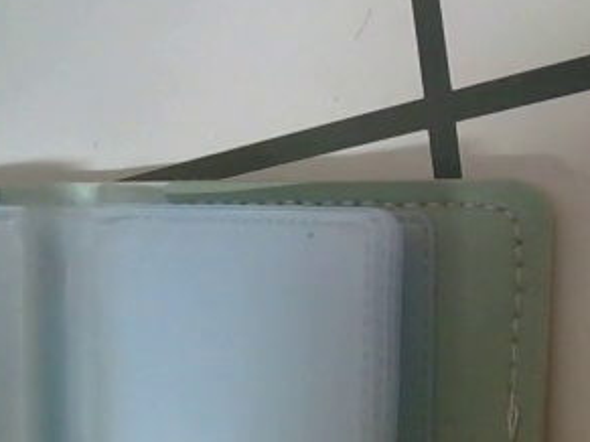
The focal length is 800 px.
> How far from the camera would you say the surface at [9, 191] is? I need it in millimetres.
148 mm
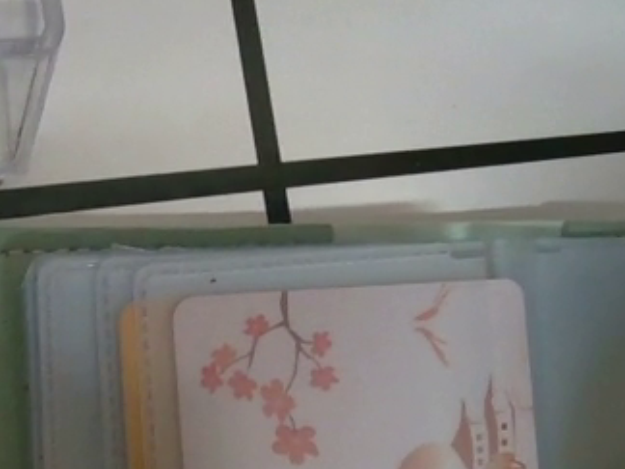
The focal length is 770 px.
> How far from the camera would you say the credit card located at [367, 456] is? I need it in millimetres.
103 mm
